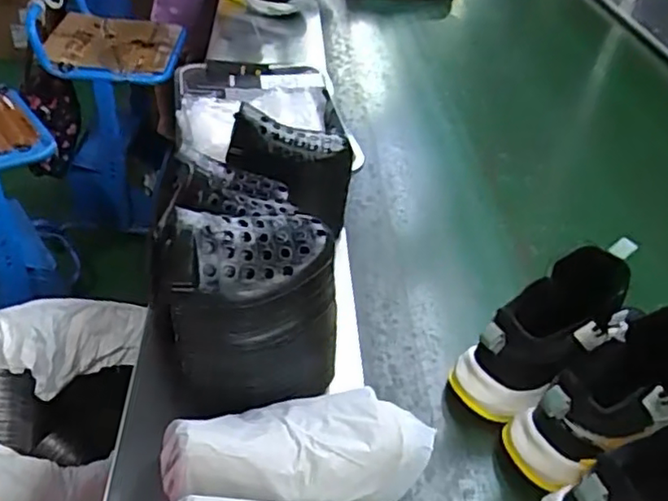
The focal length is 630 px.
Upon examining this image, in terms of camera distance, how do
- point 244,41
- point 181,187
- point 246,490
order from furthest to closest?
point 244,41 > point 181,187 > point 246,490

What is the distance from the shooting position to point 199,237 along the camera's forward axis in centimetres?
50.1

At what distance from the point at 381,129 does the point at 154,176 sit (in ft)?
2.886

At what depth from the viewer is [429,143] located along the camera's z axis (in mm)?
1119

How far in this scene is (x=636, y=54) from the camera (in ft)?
4.989

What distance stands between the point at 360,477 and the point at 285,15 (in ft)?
3.659

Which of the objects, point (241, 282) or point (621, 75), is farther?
point (621, 75)

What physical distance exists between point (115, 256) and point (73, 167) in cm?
25.9

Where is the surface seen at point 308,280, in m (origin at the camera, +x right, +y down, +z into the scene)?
(-0.022, 0.026, 0.528)

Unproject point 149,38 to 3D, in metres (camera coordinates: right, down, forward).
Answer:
(-0.471, -0.542, 1.564)

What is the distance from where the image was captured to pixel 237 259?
20.01 inches

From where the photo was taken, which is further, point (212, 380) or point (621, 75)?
point (621, 75)

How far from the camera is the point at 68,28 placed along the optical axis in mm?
1534

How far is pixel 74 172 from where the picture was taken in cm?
160.4

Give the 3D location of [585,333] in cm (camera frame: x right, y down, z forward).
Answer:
(23.3, 7.8, 61.2)

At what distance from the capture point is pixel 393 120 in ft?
3.735

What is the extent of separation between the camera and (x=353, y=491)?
0.506 meters

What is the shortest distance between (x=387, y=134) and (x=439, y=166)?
0.344ft

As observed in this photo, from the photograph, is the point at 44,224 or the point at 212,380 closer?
the point at 212,380

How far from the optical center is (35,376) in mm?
898

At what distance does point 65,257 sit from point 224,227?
1.263m

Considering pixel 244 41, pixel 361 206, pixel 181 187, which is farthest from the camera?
pixel 244 41

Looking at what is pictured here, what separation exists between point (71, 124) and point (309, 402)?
50.22 inches
